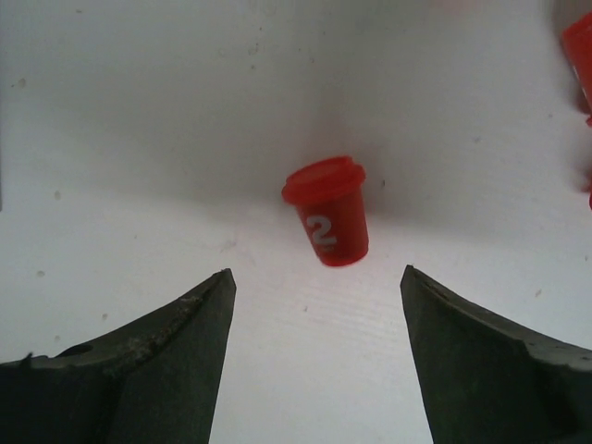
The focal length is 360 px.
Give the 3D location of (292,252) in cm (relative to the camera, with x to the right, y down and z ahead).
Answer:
(-0.2, 1.4, 18.5)

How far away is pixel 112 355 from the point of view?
73 mm

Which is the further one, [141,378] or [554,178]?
[554,178]

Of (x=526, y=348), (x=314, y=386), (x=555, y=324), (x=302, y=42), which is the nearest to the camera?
(x=526, y=348)

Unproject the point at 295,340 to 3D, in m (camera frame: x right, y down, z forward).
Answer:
(-0.001, 0.064, 0.199)

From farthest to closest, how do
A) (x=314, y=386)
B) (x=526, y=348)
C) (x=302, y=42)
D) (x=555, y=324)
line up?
(x=314, y=386), (x=555, y=324), (x=302, y=42), (x=526, y=348)

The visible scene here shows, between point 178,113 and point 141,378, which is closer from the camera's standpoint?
point 141,378

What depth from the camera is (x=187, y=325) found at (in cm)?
10.2

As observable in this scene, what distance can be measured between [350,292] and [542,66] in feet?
0.430

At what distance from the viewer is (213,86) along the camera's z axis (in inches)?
6.54

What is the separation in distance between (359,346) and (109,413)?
15.1cm

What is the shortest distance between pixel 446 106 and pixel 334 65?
5.2cm

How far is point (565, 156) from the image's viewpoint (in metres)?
0.157

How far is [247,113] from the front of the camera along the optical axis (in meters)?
0.168

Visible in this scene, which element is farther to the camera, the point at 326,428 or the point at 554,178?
the point at 326,428

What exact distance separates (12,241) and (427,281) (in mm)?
222

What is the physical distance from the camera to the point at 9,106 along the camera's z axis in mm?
180

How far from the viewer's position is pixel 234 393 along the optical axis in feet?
0.702

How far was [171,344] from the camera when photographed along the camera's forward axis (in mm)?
90

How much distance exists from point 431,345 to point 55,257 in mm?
201

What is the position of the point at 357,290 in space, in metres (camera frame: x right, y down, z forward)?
(0.031, 0.035, 0.186)

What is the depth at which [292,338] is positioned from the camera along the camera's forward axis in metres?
0.199

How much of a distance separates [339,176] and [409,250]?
58mm
